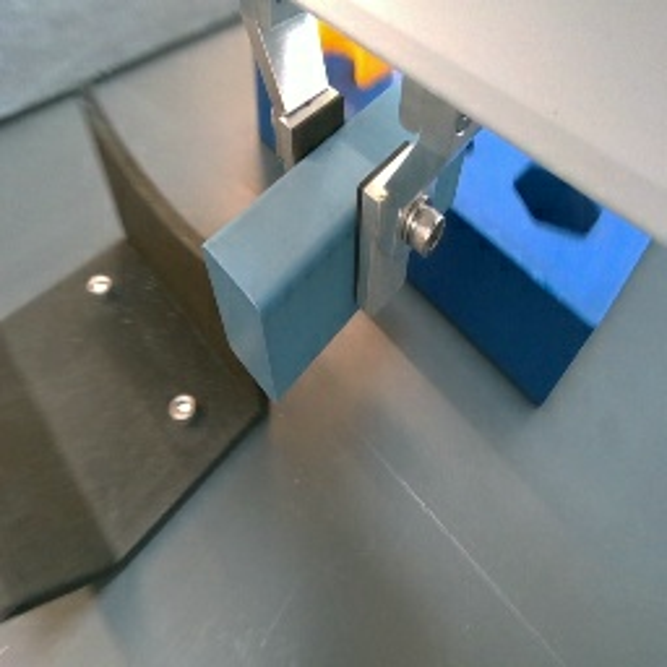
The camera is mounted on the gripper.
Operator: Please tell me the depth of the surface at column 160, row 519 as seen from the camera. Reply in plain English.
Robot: I'd estimate 0.161 m.
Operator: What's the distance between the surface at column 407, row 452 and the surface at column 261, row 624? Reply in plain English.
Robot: approx 0.082 m
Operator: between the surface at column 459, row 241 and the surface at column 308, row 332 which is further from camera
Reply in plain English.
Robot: That's the surface at column 459, row 241.
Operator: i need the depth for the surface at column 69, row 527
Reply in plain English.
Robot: 0.149 m, roughly.
